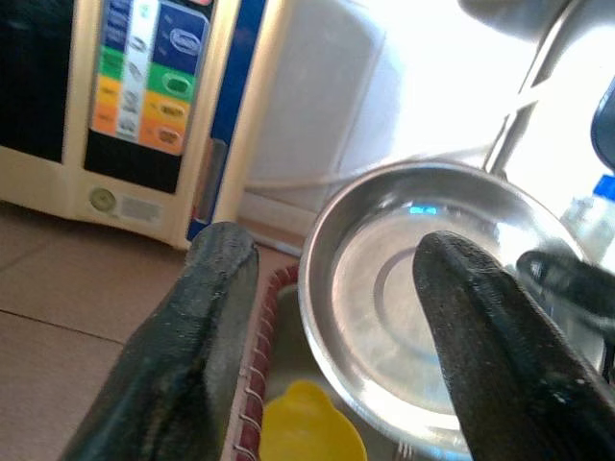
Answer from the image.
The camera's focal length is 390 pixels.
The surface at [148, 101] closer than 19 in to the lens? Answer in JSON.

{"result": true}

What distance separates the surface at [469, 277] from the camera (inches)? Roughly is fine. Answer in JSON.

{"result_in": 3}

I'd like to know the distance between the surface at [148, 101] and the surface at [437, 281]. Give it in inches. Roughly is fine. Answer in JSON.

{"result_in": 10}

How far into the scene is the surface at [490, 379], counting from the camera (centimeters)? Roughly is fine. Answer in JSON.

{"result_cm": 7}

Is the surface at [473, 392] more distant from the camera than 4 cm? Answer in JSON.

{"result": true}

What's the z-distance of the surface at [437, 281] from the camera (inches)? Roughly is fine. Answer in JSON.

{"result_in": 4}

